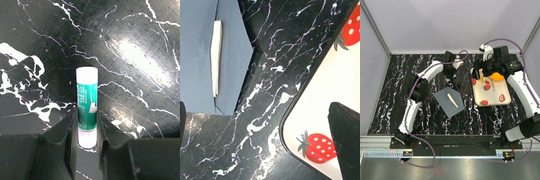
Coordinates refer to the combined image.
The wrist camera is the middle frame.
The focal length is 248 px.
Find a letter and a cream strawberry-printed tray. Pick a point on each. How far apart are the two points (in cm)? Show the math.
Letter: at (216, 56), depth ≈ 42.5 cm
Cream strawberry-printed tray: at (328, 83), depth ≈ 38.3 cm
Offset across the image ≈ 18.7 cm
Depth offset = 42.5 − 38.3 = 4.2 cm
Total distance = √(offset across the image² + depth offset²) = √(18.7² + 4.2²) = 19.2 cm
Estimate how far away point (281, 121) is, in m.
0.392
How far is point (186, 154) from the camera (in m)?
0.450
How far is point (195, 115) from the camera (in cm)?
44.4
